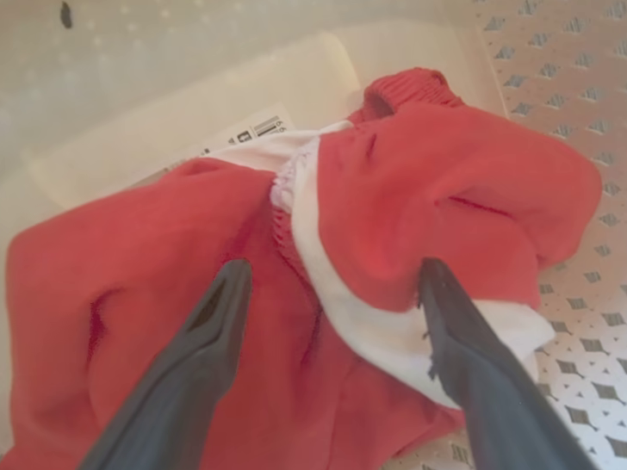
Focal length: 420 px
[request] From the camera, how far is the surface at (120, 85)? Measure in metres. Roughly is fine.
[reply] The depth is 0.16 metres.
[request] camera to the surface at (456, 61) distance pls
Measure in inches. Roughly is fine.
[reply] Estimated at 7 inches.
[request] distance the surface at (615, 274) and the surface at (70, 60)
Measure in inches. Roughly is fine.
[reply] 8 inches or so.
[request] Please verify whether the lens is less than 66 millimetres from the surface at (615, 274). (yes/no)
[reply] No
